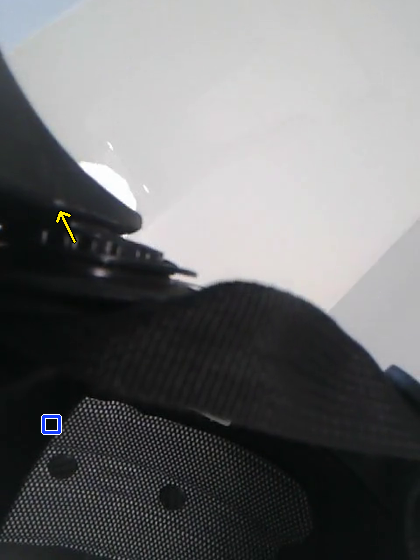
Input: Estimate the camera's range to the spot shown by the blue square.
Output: 74 millimetres
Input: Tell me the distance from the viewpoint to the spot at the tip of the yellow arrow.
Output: 79 millimetres
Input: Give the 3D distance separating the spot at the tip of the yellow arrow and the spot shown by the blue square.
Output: 37 millimetres
